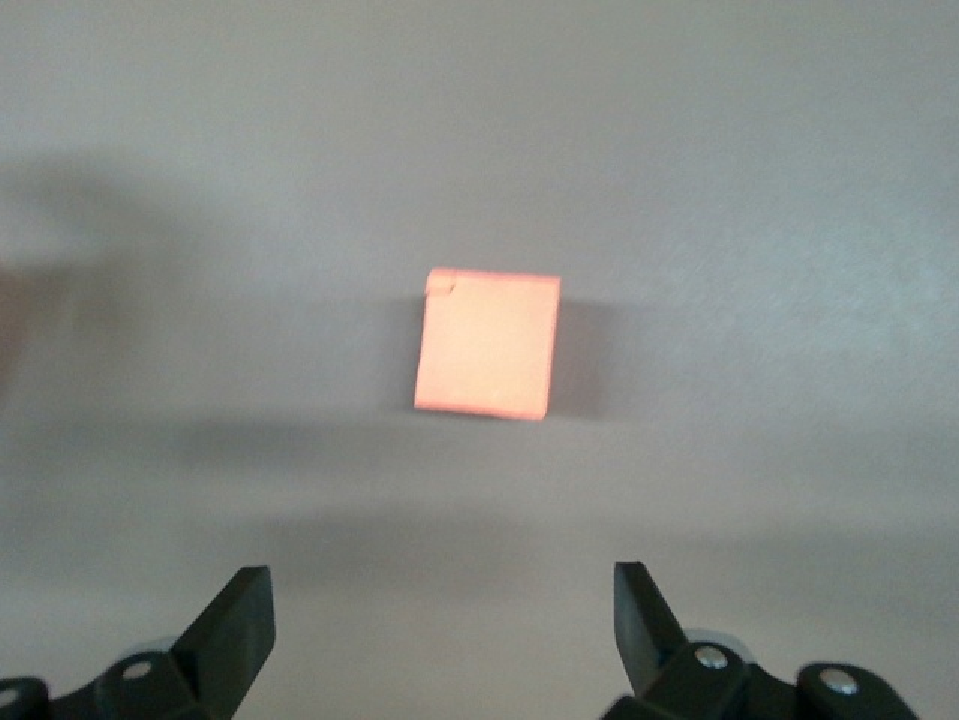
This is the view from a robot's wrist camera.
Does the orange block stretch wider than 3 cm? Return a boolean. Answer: True
